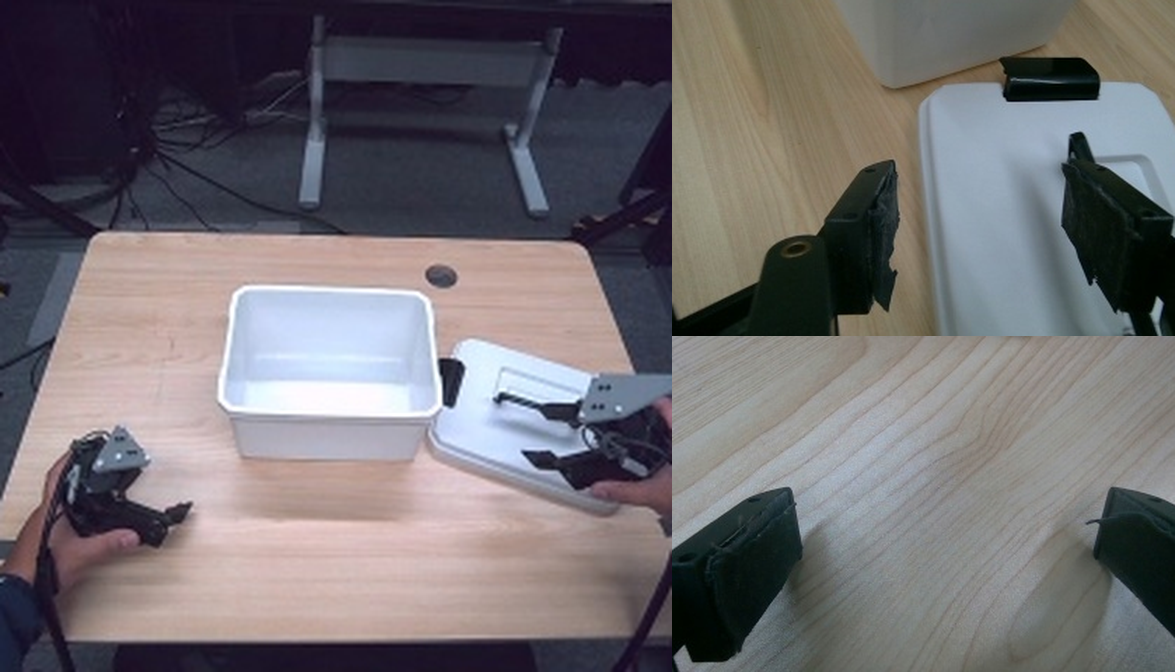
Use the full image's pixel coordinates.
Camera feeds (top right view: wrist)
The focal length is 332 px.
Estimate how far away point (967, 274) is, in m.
0.165
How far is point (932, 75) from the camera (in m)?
0.237
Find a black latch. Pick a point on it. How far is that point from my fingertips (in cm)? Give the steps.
Where the fingertips would meet: pixel (978, 180), depth ≈ 11.2 cm
Black latch: pixel (1047, 78), depth ≈ 21.5 cm
Forward = object depth - fingertip depth = 21.5 - 11.2 = 10.3 cm
Right of the fingertips ≈ 5.3 cm
Down from the fingertips ≈ -6.0 cm
Total distance = sqrt(forward^2 + right^2 + down^2) = sqrt(10.3^2 + 5.3^2 + (-6.0)^2) = 13.0 cm
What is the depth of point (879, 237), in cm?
7.9
